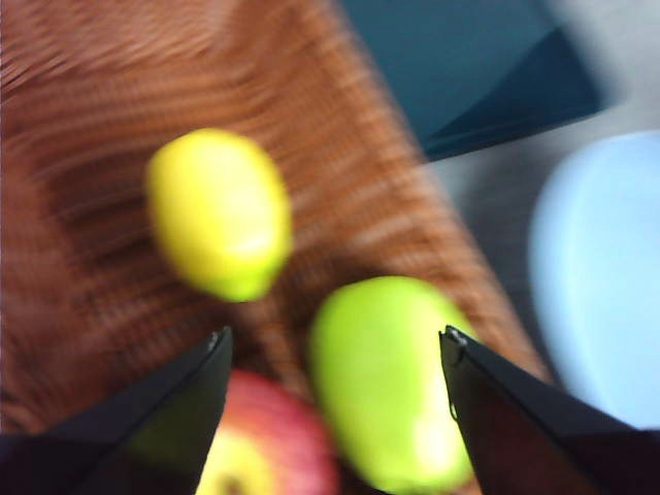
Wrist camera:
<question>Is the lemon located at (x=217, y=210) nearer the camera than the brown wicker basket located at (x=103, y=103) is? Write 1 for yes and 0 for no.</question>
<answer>1</answer>
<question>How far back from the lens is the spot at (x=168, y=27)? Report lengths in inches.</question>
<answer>10.1in</answer>
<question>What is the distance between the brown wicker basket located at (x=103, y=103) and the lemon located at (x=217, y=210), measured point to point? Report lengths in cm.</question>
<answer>10.7cm</answer>
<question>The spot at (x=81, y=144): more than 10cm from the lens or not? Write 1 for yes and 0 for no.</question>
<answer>1</answer>
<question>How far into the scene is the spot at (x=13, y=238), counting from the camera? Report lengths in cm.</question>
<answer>18.3cm</answer>
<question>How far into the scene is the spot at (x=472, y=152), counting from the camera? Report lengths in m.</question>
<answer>0.325m</answer>
